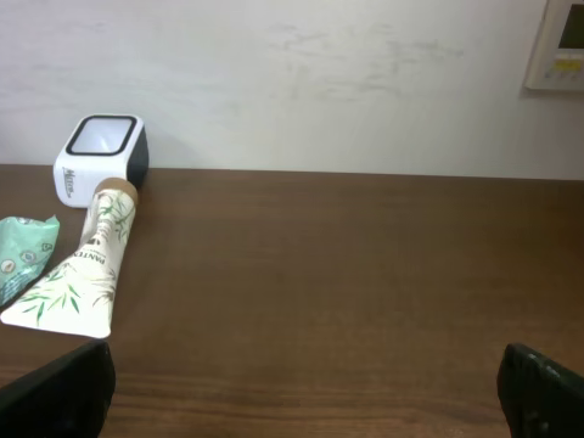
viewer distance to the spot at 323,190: 57.6 centimeters
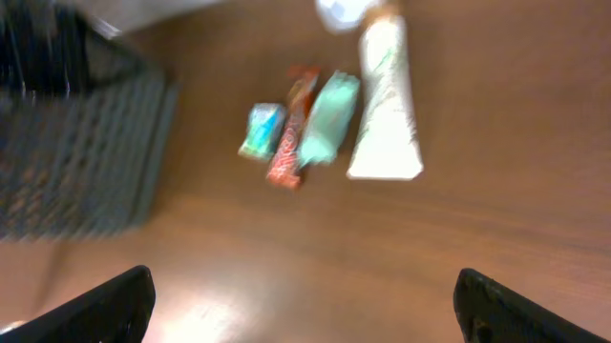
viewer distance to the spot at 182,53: 69.5 centimeters
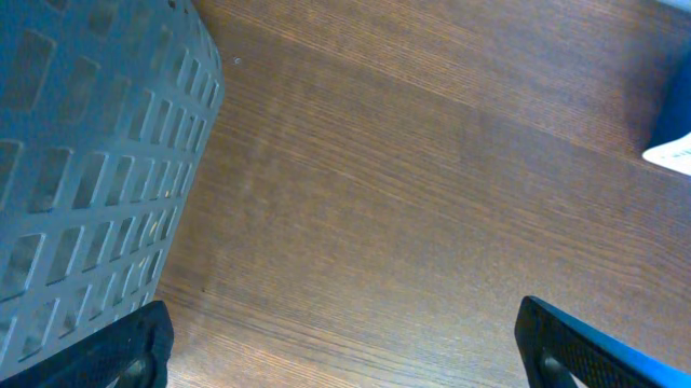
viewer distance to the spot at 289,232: 32.8 centimeters
